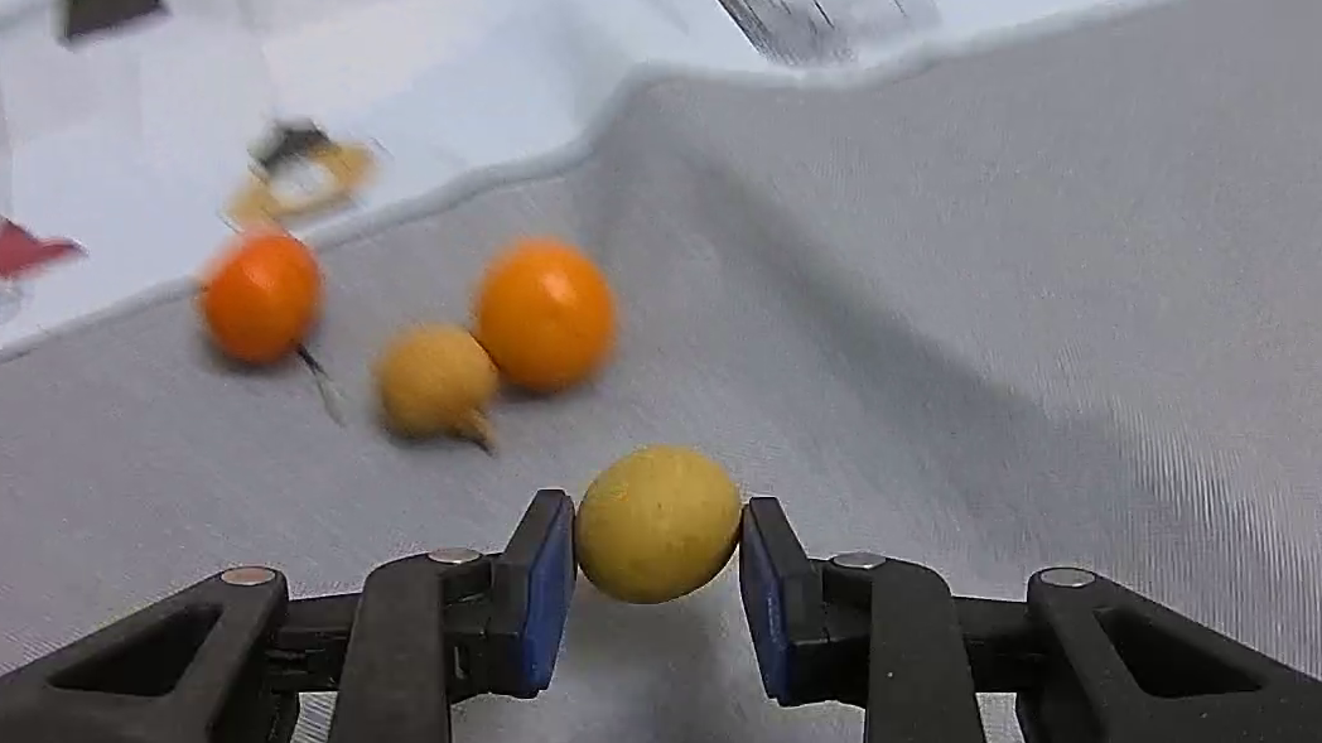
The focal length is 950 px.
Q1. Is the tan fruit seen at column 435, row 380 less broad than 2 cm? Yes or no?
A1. no

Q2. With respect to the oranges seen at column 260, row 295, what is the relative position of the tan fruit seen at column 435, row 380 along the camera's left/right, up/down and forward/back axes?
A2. 5.7 cm to the right; 2.1 cm down; 1.9 cm back

